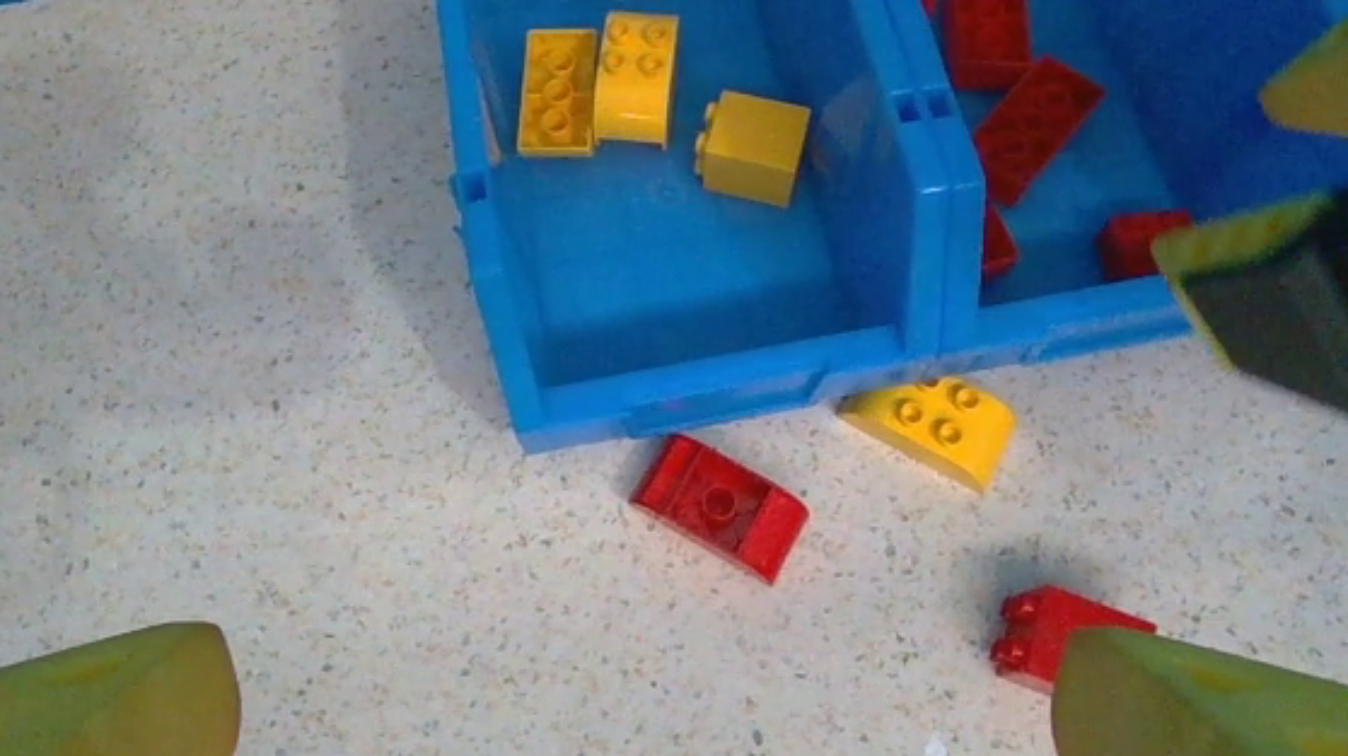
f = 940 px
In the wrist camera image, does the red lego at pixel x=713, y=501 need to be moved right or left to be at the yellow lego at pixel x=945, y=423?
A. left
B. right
B

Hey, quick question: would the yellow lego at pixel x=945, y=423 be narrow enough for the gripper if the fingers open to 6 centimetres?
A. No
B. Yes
B

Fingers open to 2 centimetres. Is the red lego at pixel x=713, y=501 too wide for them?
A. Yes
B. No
A

